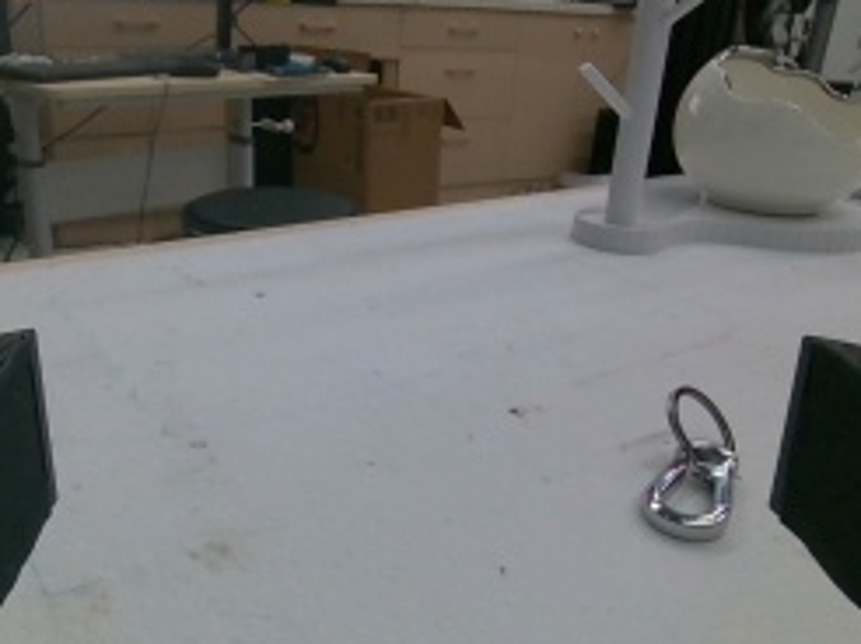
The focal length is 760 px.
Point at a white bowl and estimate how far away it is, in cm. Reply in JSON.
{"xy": [782, 141], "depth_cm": 48.8}
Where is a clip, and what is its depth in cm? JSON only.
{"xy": [705, 463], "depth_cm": 24.4}
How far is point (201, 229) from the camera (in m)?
1.234
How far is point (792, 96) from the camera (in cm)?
55.3
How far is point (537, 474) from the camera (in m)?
0.243
